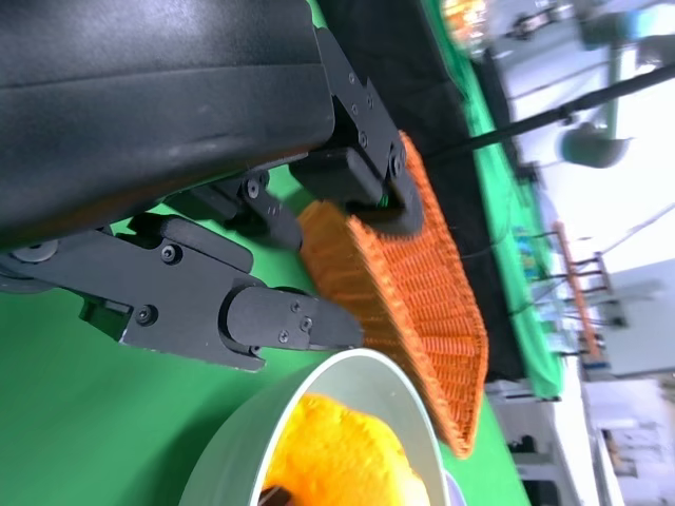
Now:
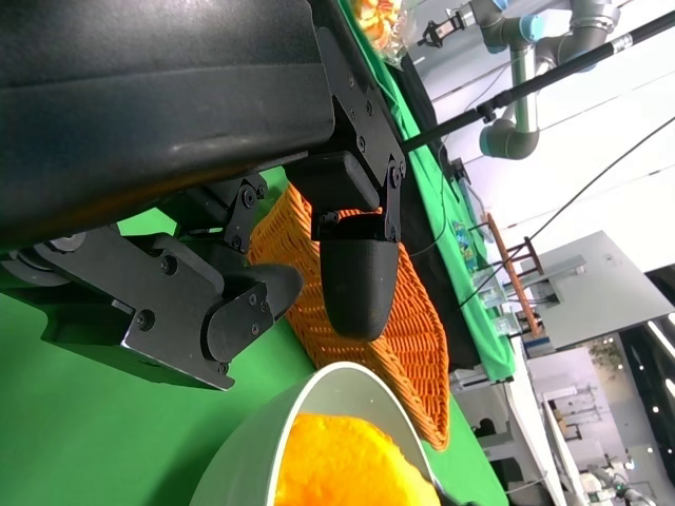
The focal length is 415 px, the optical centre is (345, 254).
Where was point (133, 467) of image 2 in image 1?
[155, 417]
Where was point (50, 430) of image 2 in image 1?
[86, 371]
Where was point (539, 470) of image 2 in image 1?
[575, 498]
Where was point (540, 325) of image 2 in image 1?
[601, 348]
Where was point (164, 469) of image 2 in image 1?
[183, 425]
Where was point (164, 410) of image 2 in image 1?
[190, 371]
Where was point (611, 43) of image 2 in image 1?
out of view
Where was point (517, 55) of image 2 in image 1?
[617, 53]
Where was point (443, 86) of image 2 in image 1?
[528, 83]
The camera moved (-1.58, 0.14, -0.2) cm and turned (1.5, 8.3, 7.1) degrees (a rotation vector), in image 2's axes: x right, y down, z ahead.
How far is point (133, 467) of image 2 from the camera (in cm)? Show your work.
Match in image 1: (155, 417)
Lens distortion: small
With the camera's turn undone = (155, 417) rotated by (-1.5, -8.3, -7.1) degrees = (99, 472)
Shift in x = 99 - 133 = -34 px
Pixels from centre = 99 - 345 = -246 px
Depth = (focal length * move right - pixels from centre * move ahead) / shift = (415 * (-1.58) - (-246) * (-0.2)) / (-34) = (-655.7 - 49.2) / (-34) = -704.9 / (-34) = 20.7 cm
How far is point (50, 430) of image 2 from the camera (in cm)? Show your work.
Match in image 1: (86, 371)
Lens distortion: small
With the camera's turn undone = (86, 371) rotated by (-1.5, -8.3, -7.1) degrees = (11, 435)
Shift in x = 11 - 50 = -39 px
Pixels from centre = 11 - 345 = -334 px
Depth = (focal length * move right - pixels from centre * move ahead) / shift = (415 * (-1.58) - (-334) * (-0.2)) / (-39) = (-655.7 - 66.8) / (-39) = -722.5 / (-39) = 18.5 cm
